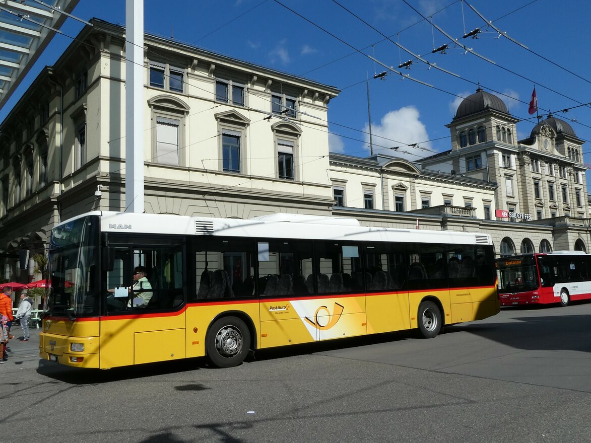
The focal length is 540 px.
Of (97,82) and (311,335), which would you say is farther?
(97,82)

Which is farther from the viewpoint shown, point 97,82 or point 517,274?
point 517,274

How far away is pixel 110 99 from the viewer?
22302 mm

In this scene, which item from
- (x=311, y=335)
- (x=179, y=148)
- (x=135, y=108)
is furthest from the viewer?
(x=179, y=148)

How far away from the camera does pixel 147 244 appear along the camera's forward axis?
9.65m

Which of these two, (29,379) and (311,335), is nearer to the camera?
(29,379)

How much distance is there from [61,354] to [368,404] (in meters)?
5.29

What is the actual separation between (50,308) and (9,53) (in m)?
15.8

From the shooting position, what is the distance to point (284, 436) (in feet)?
17.9

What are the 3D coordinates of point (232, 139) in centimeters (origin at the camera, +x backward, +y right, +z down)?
(-2578, -303, -394)

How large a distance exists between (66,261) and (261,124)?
18.1 meters

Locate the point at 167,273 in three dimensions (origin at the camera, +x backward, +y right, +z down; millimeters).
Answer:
(-9778, -2336, 952)

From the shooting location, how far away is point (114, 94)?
22.4m

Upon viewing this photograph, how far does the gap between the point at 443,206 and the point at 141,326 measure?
35687mm

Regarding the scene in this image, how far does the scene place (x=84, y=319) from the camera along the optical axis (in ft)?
28.7

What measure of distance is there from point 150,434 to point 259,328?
534 centimetres

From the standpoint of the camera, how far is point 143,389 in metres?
8.39

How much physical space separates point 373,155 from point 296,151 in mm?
19311

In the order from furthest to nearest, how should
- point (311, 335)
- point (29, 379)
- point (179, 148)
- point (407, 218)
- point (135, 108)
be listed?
point (407, 218), point (179, 148), point (135, 108), point (311, 335), point (29, 379)

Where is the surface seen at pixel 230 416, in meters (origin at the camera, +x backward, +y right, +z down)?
(-6.32, -0.77, 2.30)

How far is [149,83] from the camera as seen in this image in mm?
23335

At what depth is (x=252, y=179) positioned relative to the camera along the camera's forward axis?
84.7 feet

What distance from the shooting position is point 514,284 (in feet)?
87.8
